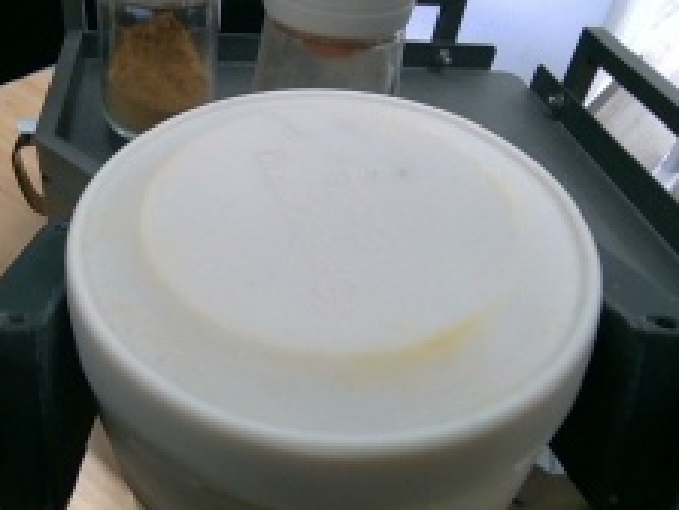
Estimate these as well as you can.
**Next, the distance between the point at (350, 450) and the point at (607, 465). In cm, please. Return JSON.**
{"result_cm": 3.7}

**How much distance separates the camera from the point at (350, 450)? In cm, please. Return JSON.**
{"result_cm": 5.3}

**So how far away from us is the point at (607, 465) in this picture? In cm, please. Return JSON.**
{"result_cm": 7.7}

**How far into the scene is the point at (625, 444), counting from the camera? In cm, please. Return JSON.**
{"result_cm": 7.6}

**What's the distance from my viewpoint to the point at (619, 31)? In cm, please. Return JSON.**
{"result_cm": 199.1}

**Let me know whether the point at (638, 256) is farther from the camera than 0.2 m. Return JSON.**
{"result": true}

